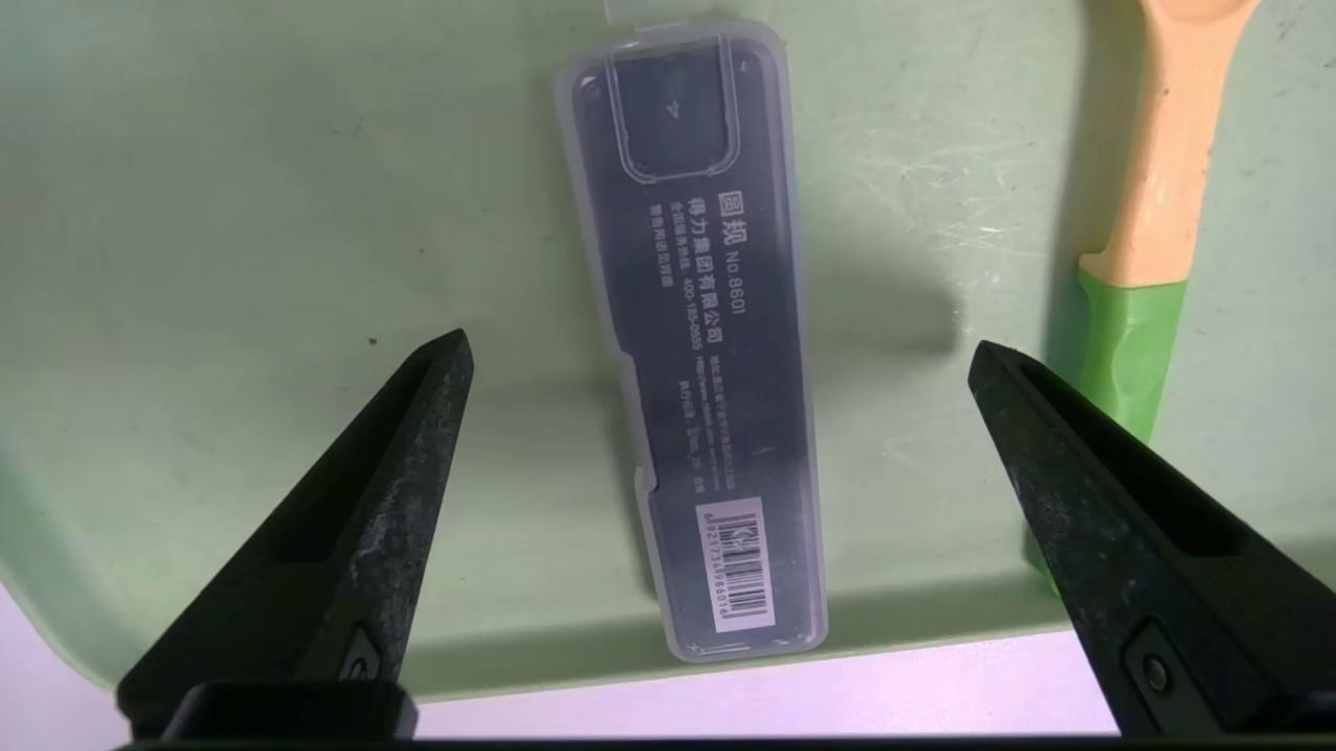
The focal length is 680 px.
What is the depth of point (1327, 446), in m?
0.14
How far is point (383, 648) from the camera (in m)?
0.08
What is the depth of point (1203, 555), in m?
0.08
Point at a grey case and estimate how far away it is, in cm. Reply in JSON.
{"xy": [720, 406], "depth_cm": 12.2}
